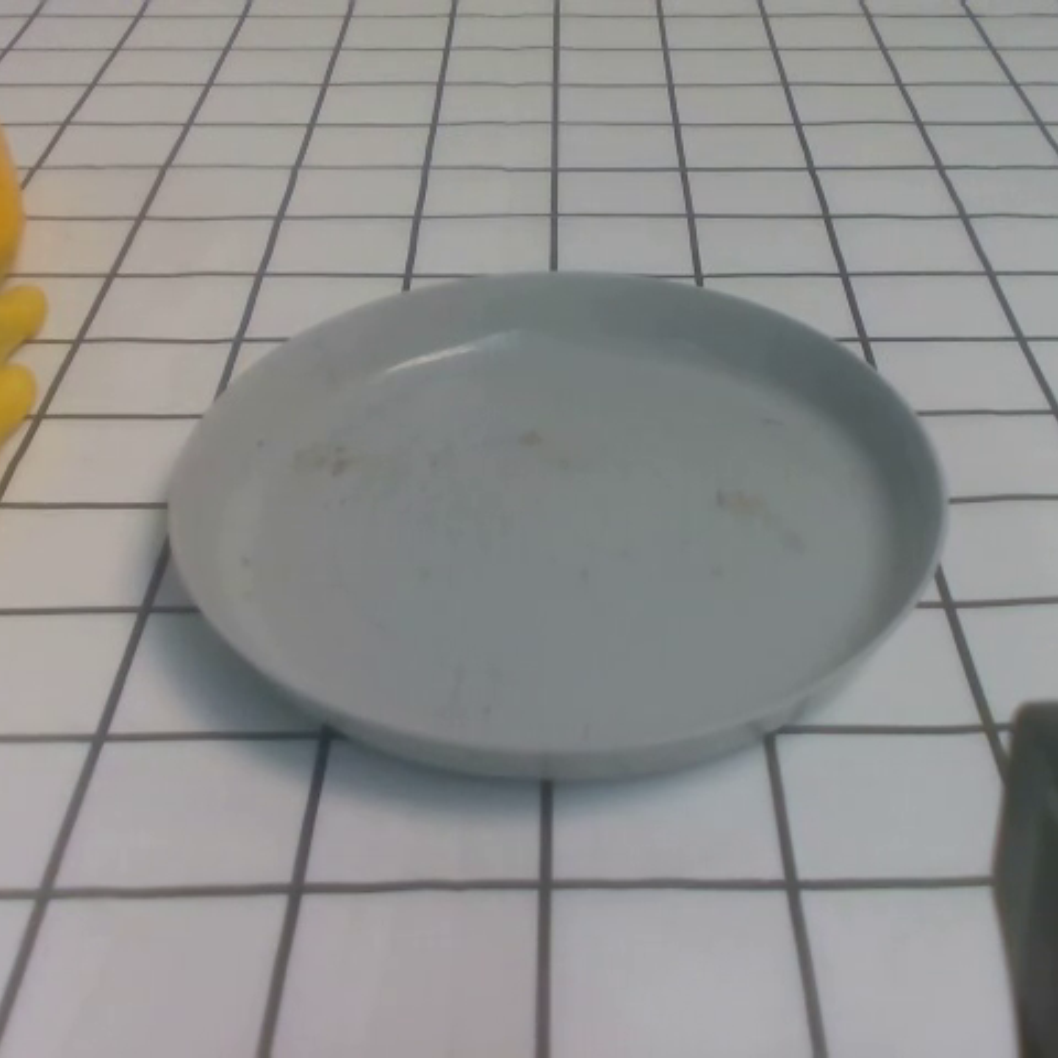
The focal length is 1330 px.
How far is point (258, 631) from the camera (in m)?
0.320
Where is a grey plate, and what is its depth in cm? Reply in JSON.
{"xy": [567, 527], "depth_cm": 35.3}
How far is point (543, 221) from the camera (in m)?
0.488
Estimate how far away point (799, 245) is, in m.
0.476
